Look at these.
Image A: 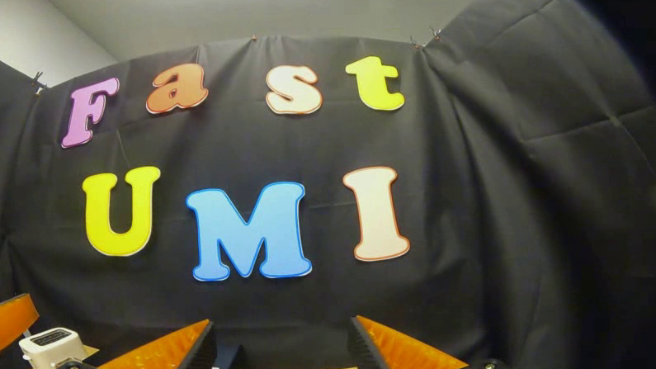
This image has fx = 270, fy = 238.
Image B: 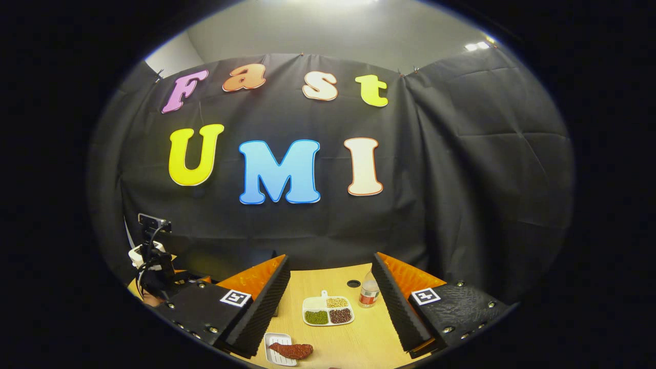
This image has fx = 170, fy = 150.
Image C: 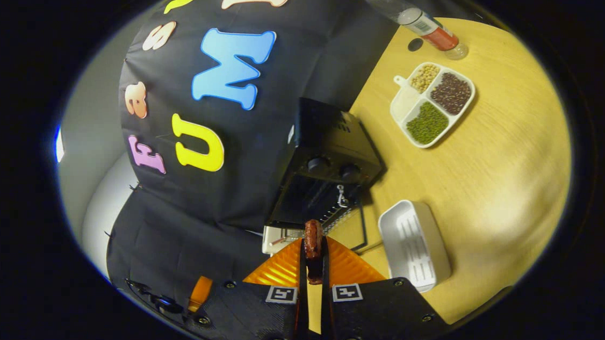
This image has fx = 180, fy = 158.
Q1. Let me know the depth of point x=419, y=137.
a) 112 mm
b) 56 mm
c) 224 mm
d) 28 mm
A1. c

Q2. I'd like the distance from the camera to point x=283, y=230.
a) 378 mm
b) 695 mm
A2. b

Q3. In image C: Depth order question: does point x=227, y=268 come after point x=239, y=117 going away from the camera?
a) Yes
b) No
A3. a

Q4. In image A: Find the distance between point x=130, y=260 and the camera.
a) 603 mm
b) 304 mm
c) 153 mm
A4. a

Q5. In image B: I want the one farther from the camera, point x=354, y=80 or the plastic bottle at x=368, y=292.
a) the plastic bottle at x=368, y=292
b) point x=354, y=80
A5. b

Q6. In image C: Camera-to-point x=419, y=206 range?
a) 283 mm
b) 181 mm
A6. b

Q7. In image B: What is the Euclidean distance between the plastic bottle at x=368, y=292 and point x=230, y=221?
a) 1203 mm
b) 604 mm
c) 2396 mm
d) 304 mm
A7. b

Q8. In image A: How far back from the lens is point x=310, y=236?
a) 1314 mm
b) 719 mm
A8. b

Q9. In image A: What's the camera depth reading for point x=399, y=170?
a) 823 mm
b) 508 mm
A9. a

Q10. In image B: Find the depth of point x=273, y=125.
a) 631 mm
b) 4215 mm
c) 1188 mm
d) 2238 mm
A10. a

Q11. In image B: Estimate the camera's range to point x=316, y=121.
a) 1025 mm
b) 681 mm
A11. b

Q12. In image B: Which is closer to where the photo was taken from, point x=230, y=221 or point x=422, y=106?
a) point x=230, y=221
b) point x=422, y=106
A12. a

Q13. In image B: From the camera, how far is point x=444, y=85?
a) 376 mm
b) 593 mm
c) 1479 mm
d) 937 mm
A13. b

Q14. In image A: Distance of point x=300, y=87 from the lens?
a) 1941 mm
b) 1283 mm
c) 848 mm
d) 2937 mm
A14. c

